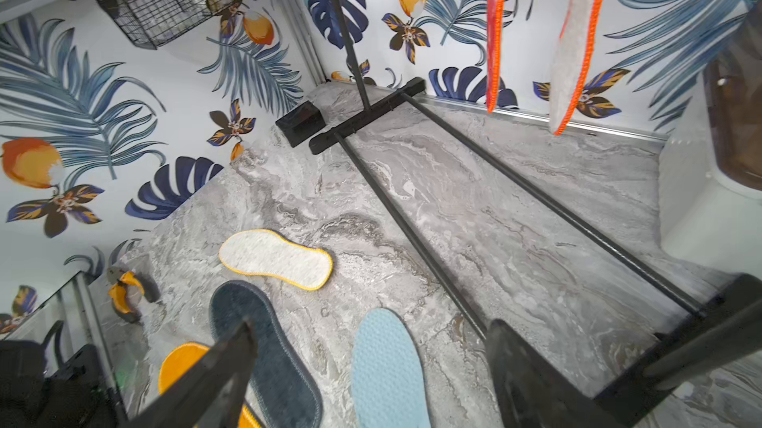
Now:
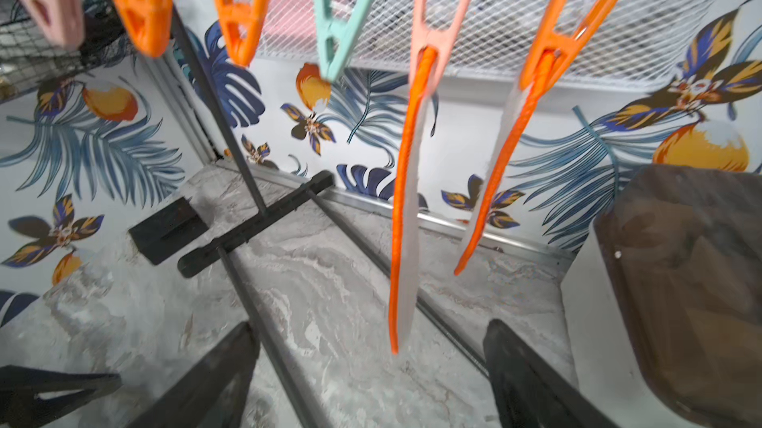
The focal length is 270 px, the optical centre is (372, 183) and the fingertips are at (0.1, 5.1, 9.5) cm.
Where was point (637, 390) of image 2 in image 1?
[709, 184]
